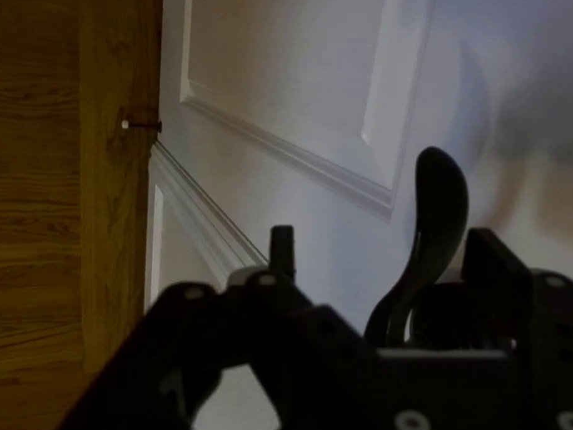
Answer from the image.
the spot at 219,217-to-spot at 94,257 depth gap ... 545 mm.
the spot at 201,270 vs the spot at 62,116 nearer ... The spot at 201,270.
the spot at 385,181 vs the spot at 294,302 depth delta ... 192 mm.
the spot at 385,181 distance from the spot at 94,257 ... 1062 mm.
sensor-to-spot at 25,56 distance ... 995 mm.
